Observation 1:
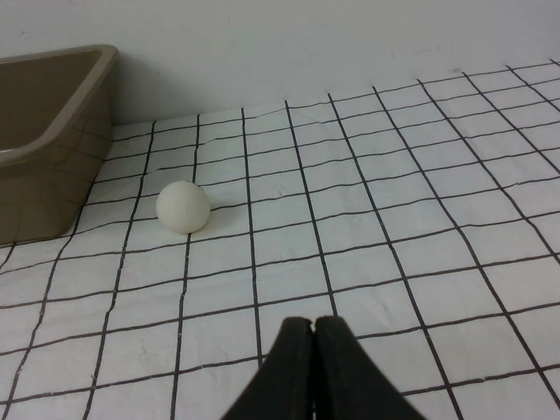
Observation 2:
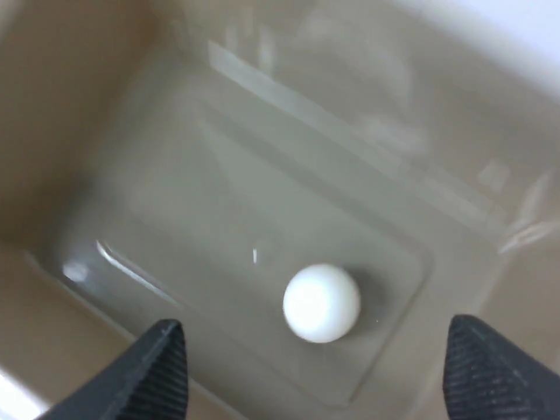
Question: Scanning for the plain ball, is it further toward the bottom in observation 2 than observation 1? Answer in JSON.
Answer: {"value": "yes"}

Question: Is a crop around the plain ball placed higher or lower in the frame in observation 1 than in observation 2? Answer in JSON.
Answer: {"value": "higher"}

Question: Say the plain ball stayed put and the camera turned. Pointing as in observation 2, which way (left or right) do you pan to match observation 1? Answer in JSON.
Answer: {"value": "right"}

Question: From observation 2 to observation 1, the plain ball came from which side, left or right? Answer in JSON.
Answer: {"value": "right"}

